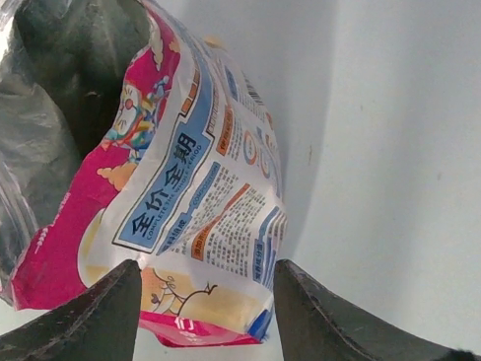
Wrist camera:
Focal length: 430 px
To reach the bag at (121, 146), the hand has to go left.
